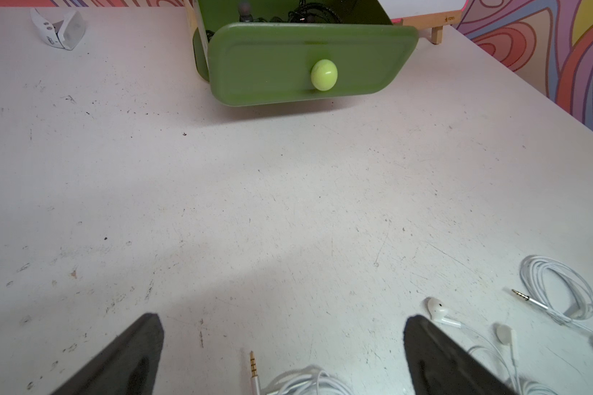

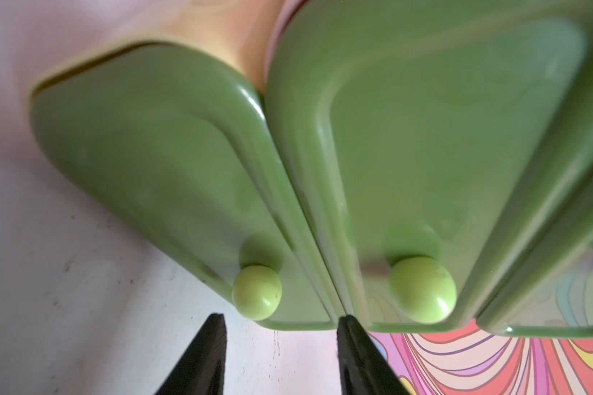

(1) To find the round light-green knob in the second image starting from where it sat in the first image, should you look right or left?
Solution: Right
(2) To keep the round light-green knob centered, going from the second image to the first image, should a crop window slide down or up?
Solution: Up
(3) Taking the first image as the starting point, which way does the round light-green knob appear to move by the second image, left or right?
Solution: Right
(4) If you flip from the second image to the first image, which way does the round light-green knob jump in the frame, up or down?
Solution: Up
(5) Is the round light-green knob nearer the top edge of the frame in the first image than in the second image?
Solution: Yes
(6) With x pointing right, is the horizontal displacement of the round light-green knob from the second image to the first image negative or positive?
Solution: Negative
